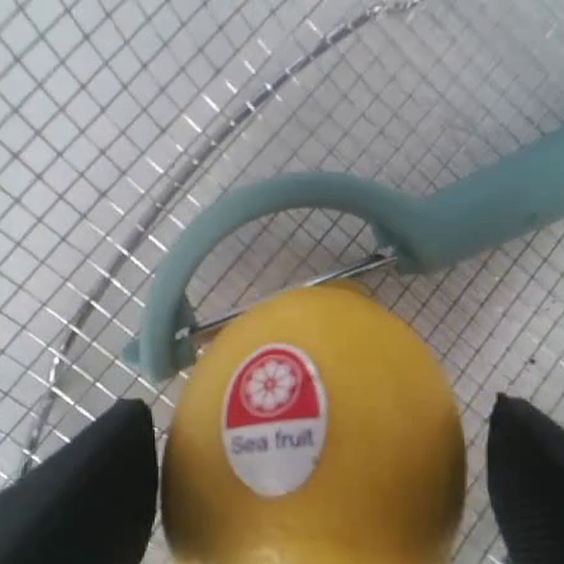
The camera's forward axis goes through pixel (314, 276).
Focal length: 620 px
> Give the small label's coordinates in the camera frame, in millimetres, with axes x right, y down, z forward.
(-6, 21, 103)
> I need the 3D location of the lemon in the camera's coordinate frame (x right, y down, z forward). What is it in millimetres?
(0, 30, 98)
